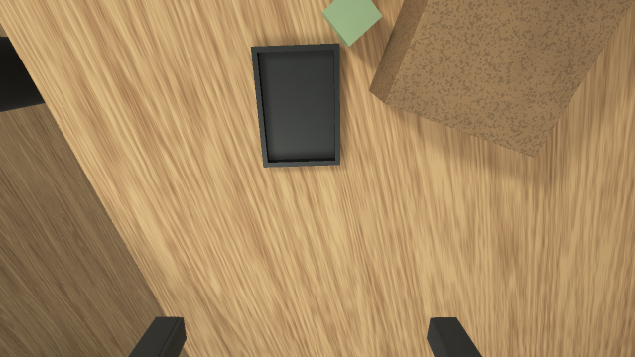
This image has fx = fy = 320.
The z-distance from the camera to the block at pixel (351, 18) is 29.4 cm.
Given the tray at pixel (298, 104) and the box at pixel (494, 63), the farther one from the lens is the tray.
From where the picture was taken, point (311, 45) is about 32.7 cm away.
